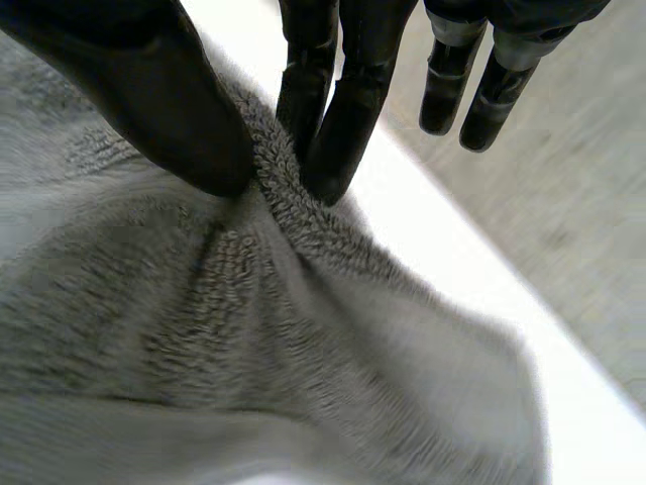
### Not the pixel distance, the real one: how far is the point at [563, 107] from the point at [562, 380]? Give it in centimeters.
It's about 34.6 centimetres.

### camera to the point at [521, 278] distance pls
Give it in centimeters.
Estimated at 56.4 centimetres.

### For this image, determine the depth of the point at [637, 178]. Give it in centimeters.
The point at [637, 178] sits about 47.8 centimetres away.

